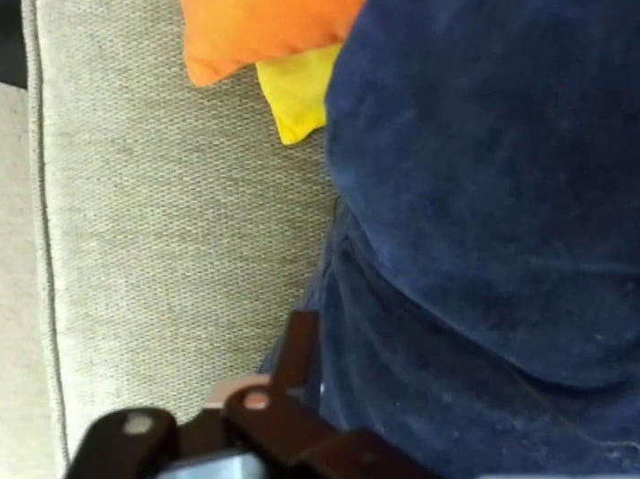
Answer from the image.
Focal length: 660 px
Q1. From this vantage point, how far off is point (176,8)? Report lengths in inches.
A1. 15.3 inches

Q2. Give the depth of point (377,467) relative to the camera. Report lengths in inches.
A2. 3.5 inches

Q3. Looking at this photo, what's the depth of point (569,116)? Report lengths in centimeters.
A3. 14.1 centimeters

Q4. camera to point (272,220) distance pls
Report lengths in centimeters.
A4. 40.1 centimeters

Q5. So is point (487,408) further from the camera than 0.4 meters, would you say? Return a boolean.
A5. False

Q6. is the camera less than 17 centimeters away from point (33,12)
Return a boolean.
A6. False

